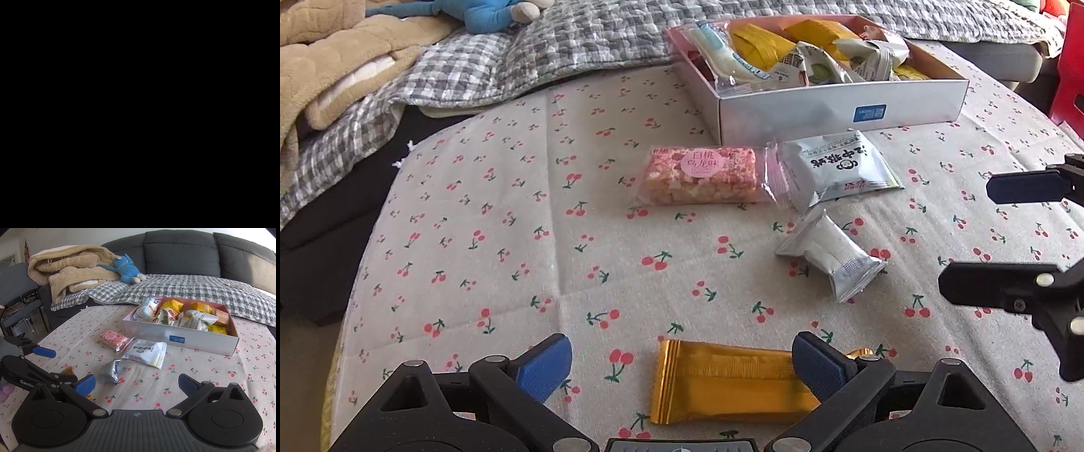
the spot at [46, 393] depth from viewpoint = 60 millimeters.
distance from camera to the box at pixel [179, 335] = 240 millimeters.
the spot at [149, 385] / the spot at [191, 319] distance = 156 millimeters.
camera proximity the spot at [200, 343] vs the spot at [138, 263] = The spot at [200, 343].
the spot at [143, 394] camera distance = 178 millimeters.
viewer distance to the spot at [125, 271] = 731 millimeters.
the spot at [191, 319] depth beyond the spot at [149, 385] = 51 millimeters.
